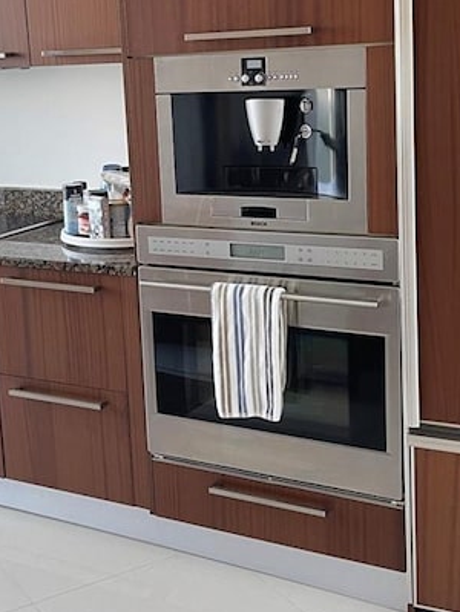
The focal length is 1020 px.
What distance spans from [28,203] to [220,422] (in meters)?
1.34

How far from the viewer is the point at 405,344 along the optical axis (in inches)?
94.4

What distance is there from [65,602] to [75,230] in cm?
106

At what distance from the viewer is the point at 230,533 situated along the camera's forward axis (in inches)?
112

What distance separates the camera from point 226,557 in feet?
9.53

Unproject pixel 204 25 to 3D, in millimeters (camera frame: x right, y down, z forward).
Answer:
(-63, -706, 2513)

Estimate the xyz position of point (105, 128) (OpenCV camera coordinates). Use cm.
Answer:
(-43, -61, 344)

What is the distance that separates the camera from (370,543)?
2.62 meters

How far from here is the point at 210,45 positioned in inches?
99.5

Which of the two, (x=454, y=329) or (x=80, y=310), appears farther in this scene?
(x=80, y=310)

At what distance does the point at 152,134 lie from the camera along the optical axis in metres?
2.66

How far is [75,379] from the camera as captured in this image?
2.97 metres

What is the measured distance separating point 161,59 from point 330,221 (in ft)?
2.01

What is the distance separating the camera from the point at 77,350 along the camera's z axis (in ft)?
9.64

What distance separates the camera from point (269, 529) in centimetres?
277

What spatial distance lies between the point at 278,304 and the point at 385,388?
327 millimetres

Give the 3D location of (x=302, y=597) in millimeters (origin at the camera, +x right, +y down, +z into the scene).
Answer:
(187, 757, 2730)

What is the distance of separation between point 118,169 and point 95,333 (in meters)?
0.53

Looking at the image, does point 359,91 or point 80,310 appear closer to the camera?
point 359,91

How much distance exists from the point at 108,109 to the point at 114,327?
0.93 m
